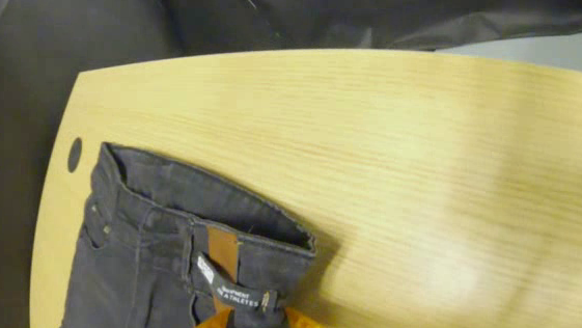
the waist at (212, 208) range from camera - 7.7 in
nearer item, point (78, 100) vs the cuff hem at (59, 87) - not found
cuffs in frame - no
